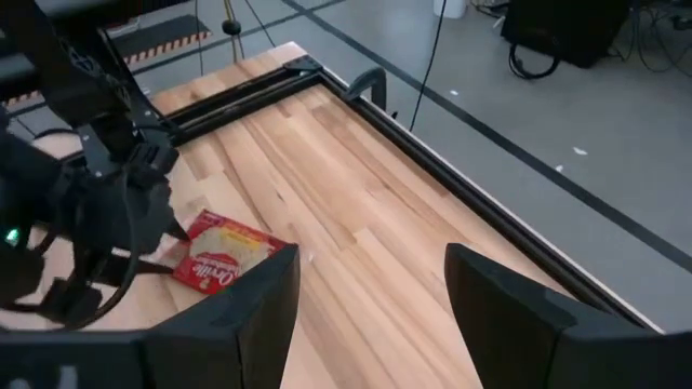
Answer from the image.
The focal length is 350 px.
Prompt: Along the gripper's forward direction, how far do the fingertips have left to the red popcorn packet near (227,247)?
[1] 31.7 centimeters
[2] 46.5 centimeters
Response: 1

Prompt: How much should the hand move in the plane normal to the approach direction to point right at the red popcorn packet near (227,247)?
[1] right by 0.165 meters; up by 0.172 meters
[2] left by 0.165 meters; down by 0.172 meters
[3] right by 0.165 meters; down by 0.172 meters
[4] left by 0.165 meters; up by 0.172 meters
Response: 2

